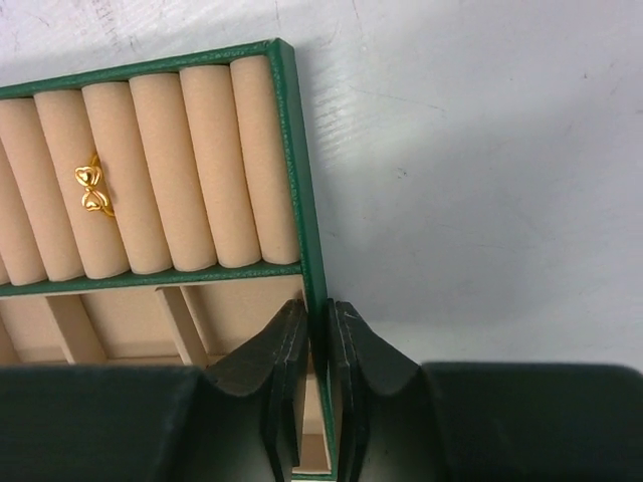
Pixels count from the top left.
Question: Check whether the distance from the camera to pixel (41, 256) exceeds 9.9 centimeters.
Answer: yes

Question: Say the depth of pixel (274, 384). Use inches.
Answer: Somewhere near 2.6 inches.

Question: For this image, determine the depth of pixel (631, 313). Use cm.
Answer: Roughly 13.7 centimeters from the viewpoint.

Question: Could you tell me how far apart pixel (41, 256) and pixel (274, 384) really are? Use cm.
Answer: Around 12.3 centimeters.

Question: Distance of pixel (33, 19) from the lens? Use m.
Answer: Roughly 0.131 meters.

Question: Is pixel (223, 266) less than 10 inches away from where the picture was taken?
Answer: yes

